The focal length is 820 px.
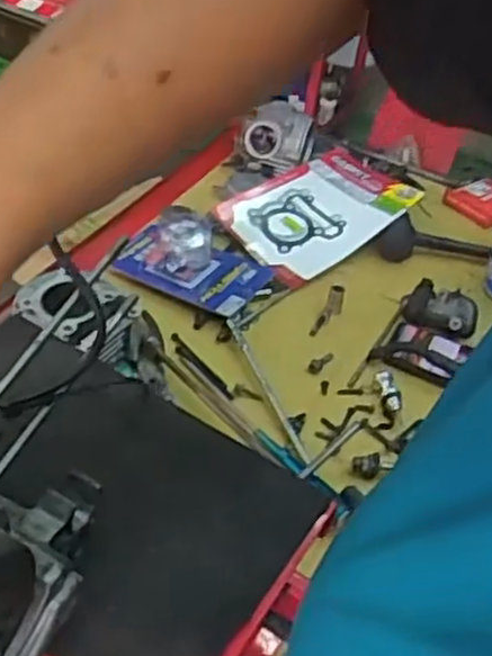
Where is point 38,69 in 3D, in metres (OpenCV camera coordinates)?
(-0.076, -0.094, 0.295)

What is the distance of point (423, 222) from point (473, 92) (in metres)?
1.004

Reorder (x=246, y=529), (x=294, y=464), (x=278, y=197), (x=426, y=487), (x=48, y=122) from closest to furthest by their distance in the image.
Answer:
(x=48, y=122) < (x=426, y=487) < (x=246, y=529) < (x=294, y=464) < (x=278, y=197)

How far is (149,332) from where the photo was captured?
100.6 cm

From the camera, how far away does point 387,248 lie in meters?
1.224

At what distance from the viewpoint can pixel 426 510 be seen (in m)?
0.343

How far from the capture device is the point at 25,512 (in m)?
0.579

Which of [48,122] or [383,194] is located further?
[383,194]

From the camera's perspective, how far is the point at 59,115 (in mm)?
288

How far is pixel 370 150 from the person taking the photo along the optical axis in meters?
1.412

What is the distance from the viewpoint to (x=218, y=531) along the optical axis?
0.665 meters

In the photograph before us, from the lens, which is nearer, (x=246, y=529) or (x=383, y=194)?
(x=246, y=529)

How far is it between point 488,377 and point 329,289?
81.0 cm

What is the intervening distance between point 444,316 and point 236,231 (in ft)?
1.049

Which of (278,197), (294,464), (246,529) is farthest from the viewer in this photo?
(278,197)

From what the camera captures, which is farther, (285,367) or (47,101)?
(285,367)

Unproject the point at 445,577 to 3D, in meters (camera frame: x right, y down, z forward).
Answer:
(0.073, 0.091, 0.309)

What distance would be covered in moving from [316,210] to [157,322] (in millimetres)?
341

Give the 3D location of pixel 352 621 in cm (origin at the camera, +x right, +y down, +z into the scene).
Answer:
(4.6, 12.6, 36.3)

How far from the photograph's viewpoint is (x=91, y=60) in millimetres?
292

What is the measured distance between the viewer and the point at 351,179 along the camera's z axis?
1.298m

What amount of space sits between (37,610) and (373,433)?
50.3cm

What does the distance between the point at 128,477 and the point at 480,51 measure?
0.452 metres
